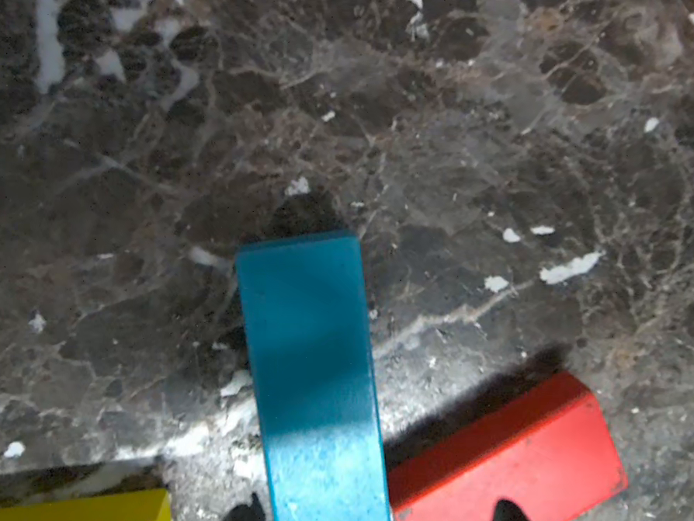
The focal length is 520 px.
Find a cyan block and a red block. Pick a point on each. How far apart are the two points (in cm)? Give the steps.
Cyan block: pixel (303, 295), depth ≈ 12.4 cm
Red block: pixel (536, 453), depth ≈ 13.7 cm
Offset across the image ≈ 7.2 cm
Depth offset = 13.7 - 12.4 = 1.3 cm
Straight-line distance = √(offset across the image² + depth offset²) = √(7.2² + 1.3²) = 7.3 cm
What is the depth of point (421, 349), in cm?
14.5
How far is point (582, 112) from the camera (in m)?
0.144
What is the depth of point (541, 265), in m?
0.147
